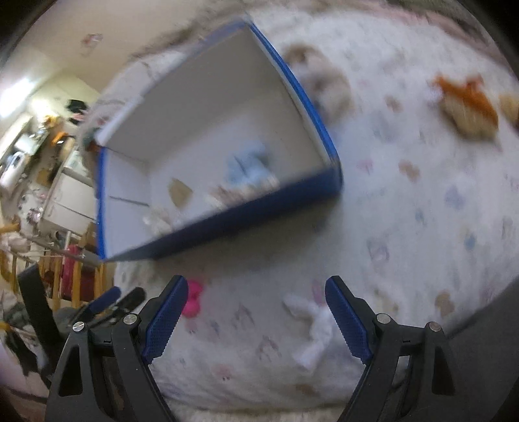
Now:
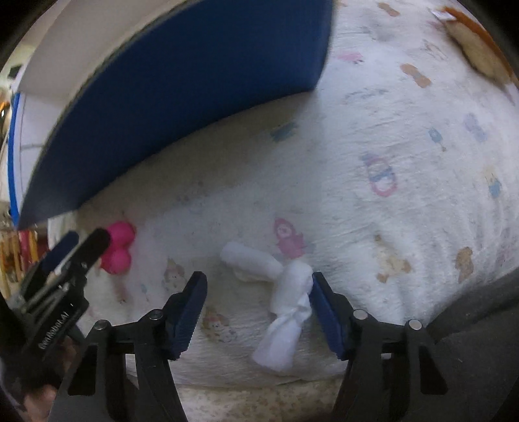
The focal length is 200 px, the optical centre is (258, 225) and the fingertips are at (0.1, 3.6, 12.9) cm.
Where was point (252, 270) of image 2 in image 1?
[301, 309]
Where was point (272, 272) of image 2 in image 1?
[313, 311]
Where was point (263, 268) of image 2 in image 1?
[307, 308]
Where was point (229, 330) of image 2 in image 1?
[277, 352]
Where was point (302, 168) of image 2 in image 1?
[330, 250]
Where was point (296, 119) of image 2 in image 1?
[327, 218]
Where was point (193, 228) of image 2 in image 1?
[260, 285]
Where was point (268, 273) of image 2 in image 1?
[310, 311]
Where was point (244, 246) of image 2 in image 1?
[294, 296]
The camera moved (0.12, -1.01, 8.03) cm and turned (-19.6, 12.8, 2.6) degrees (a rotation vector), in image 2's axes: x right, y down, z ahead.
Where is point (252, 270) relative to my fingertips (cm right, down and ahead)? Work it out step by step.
Same point in image 1: (301, 309)
Lens distortion: too large to triangulate
Depth: about 11.4 cm
Right of the camera = (x - centre x) * depth / focal length = (252 - 258) * 11.4 / 200 = -0.3 cm
Down from the camera = (y - centre y) * depth / focal length = (270 - 225) * 11.4 / 200 = 2.6 cm
From the fingertips = (right, down, depth) - fingertips = (-0.3, 2.6, 11.4) - (0.1, 3.6, 12.9) = (-0.4, -1.0, -1.5) cm
If I closed now, would that point be between the fingertips? maybe
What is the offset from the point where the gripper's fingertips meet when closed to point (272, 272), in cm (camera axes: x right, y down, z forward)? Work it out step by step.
Same point in image 1: (313, 311)
Lens distortion: too large to triangulate
Depth: about 11.0 cm
Right of the camera = (x - centre x) * depth / focal length = (272 - 258) * 11.0 / 200 = 0.8 cm
Down from the camera = (y - centre y) * depth / focal length = (272 - 225) * 11.0 / 200 = 2.6 cm
From the fingertips = (right, down, depth) - fingertips = (0.8, 2.6, 11.0) - (0.1, 3.6, 12.9) = (0.7, -1.0, -1.9) cm
If I closed now, would that point be between the fingertips? maybe
